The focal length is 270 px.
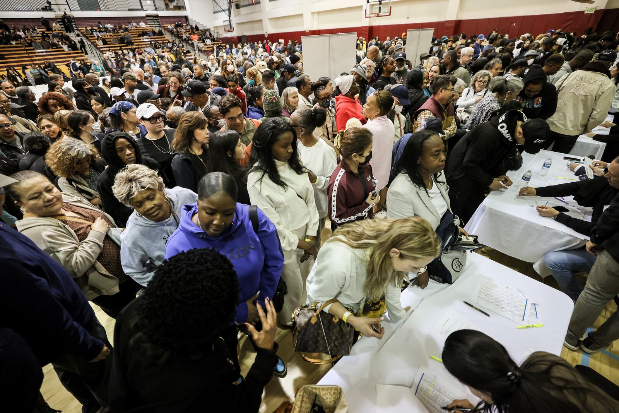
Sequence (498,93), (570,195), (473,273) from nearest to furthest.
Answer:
(473,273)
(570,195)
(498,93)

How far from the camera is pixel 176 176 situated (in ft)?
7.88

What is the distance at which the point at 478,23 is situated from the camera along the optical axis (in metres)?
12.2

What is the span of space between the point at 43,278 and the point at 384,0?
17.7 metres

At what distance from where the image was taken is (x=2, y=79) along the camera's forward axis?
9.80 m

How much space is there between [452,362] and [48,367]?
10.3 feet

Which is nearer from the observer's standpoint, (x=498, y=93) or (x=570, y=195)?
(x=570, y=195)

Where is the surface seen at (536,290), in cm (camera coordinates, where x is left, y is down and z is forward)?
(-151, 56, 178)

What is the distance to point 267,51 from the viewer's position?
16000 mm

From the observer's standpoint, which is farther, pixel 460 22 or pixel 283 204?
pixel 460 22

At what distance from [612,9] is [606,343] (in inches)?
537

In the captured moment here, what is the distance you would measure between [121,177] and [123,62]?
1286 cm

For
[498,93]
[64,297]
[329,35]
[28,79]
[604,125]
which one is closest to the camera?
[64,297]

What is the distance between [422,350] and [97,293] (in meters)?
2.12

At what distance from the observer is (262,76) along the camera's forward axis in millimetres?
5156

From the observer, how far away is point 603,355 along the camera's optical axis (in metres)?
2.19

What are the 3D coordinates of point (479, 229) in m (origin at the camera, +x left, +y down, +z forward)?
(-1.79, 0.24, 2.79)

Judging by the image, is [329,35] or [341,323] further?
[329,35]

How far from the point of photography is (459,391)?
4.21 ft

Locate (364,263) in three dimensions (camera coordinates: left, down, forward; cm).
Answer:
(-29, 30, 142)

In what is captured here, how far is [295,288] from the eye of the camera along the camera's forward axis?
7.43ft

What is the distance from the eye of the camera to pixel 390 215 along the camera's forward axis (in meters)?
2.12

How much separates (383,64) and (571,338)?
16.2 feet
